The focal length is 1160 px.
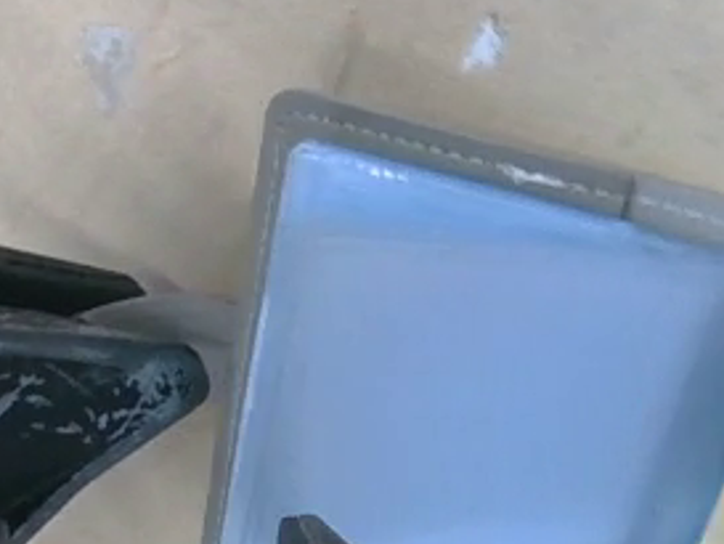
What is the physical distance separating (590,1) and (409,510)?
7.6cm

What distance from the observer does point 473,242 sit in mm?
166

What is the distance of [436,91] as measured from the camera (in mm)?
188

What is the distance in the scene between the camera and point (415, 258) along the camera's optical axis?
0.165 metres

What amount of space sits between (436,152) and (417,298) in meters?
0.028

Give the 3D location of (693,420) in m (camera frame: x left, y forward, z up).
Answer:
(-0.045, 0.167, -0.021)

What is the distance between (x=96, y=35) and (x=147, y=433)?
0.086m

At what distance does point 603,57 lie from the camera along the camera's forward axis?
171 millimetres

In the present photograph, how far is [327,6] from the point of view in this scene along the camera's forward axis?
0.648 ft

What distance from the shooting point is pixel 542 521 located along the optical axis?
175 mm

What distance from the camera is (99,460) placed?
0.187 metres

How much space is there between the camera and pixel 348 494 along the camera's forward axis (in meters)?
0.172

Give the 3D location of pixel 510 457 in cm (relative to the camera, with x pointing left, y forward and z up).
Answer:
(-2.1, 17.3, -2.7)

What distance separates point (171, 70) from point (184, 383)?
0.208 feet

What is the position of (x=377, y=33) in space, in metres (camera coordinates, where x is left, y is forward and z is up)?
(-0.001, 0.192, 0.037)

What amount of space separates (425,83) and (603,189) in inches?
1.33

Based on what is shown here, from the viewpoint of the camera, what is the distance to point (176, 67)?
0.721 ft
